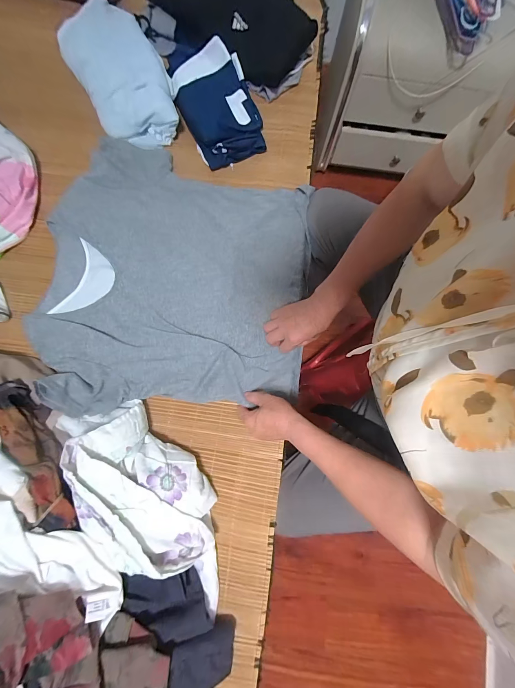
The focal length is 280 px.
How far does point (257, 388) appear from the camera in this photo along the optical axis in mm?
530

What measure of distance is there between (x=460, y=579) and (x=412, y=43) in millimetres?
1054

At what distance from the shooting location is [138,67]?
60.6cm

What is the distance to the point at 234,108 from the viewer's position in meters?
0.631

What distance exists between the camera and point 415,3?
680 millimetres

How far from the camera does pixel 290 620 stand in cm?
84.0

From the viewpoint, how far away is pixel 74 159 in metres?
0.649

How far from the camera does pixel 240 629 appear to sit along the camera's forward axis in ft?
1.546

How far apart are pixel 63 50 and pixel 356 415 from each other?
1000 millimetres

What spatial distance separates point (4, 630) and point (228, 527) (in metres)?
0.308

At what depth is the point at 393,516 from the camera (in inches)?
11.91

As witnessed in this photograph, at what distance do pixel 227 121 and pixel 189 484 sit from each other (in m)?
0.730

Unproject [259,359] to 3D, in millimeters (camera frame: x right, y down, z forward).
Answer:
(3, 29, 555)

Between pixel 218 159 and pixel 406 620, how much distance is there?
137.5 centimetres

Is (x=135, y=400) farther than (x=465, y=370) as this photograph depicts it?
Yes

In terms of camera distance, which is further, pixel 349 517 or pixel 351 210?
pixel 351 210

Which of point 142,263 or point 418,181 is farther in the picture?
point 142,263

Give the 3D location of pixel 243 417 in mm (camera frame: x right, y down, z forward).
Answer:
(-24, 122, 474)

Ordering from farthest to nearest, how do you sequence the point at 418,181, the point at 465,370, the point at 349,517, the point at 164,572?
1. the point at 349,517
2. the point at 164,572
3. the point at 418,181
4. the point at 465,370

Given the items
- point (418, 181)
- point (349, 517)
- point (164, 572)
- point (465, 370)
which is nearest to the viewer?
point (465, 370)

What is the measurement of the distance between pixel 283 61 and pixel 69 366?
0.884 m

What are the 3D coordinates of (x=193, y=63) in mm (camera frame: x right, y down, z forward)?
(-142, -616, 622)

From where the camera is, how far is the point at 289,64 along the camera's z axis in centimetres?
72.8
